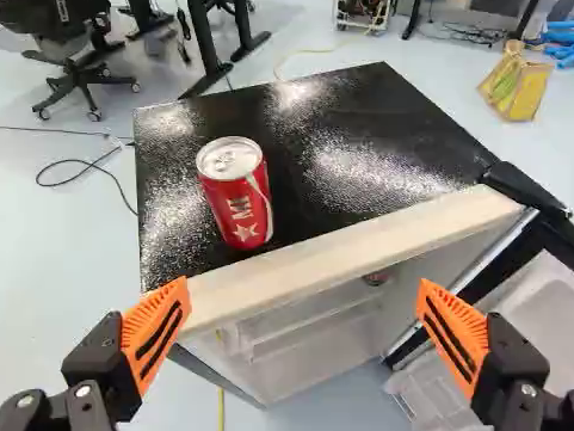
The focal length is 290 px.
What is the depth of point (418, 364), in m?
0.63
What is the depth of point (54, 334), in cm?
99.9
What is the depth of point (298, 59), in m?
2.34
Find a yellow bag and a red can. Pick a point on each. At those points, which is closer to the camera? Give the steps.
Yellow bag: pixel (518, 81), depth ≈ 170.4 cm
Red can: pixel (236, 194), depth ≈ 25.5 cm
Comparison: 25.5 < 170.4
Answer: red can
